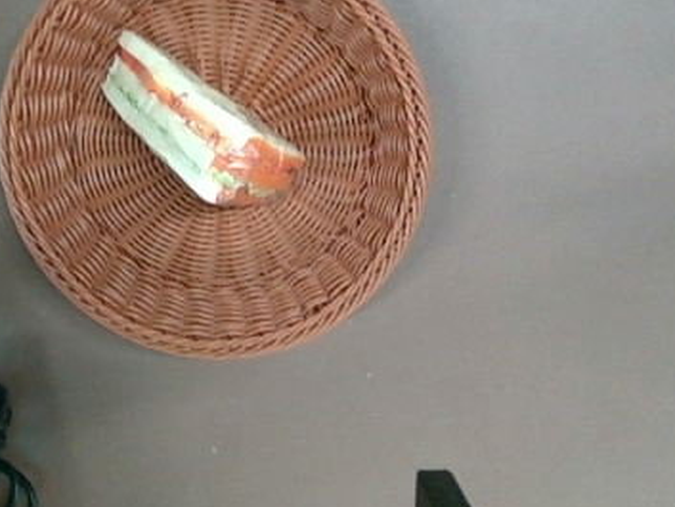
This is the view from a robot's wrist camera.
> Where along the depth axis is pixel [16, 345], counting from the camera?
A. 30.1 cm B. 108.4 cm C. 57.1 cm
C
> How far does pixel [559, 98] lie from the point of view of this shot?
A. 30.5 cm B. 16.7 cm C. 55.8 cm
C
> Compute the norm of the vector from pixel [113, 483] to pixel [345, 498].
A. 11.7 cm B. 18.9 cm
B
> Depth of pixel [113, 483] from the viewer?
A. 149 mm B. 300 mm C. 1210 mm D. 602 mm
D
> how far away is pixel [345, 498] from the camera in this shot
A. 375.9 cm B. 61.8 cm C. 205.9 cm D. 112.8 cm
B
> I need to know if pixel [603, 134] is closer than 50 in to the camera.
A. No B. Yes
B
